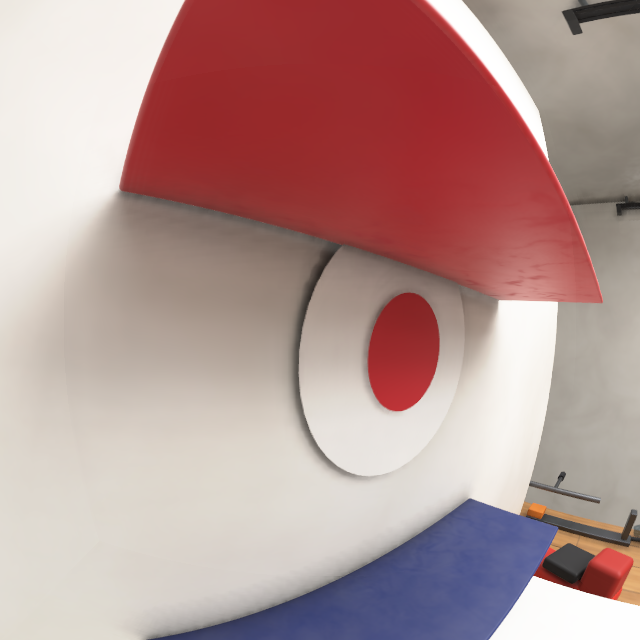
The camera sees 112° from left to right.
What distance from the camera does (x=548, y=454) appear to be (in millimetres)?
1981

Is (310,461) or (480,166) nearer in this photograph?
(480,166)

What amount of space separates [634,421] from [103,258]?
280.7 cm

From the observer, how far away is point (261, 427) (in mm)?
231

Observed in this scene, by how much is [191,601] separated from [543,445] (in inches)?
107.67

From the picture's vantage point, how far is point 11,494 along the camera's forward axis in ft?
0.383

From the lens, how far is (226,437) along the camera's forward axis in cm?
21.4

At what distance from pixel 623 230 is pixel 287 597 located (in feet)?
9.316

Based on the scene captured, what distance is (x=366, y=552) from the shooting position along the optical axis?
0.321 meters

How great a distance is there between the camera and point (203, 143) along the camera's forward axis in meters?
0.111

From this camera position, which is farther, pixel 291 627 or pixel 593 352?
pixel 593 352

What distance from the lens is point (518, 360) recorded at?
586 millimetres

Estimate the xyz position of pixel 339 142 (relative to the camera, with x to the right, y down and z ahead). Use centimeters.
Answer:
(0.7, -6.5, 10.8)

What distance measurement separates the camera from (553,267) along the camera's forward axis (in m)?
0.229

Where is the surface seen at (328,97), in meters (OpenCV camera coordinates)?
(0.003, -0.066, 0.081)

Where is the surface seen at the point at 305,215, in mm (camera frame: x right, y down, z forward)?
(-9, -65, 197)

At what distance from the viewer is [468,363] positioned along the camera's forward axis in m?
0.429

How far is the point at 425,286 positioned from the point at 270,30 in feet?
1.010

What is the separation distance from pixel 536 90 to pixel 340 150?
164.7cm

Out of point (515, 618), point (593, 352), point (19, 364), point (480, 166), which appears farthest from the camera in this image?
point (593, 352)

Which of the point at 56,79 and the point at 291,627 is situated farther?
the point at 291,627

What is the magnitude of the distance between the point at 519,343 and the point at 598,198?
2.296 metres

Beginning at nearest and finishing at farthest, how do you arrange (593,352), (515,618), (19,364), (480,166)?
(480,166)
(19,364)
(515,618)
(593,352)
